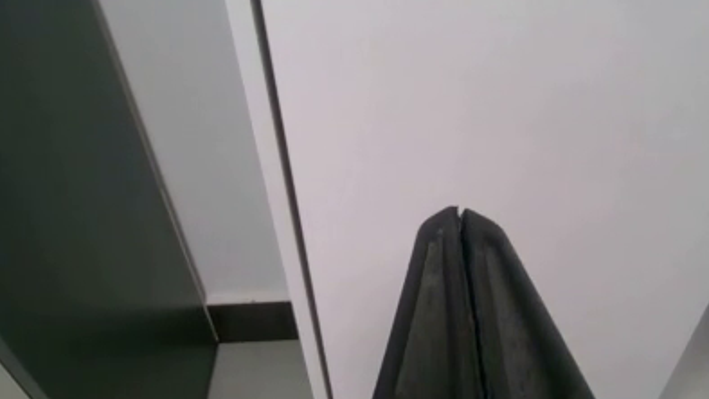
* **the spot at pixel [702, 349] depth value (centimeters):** 51.1
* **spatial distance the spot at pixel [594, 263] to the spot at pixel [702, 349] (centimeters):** 30.6
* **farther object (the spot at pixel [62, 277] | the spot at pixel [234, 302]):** spot at pixel [234, 302]
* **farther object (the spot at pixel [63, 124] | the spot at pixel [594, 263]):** spot at pixel [63, 124]
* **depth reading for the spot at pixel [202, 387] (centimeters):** 65.9
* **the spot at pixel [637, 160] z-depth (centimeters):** 26.2
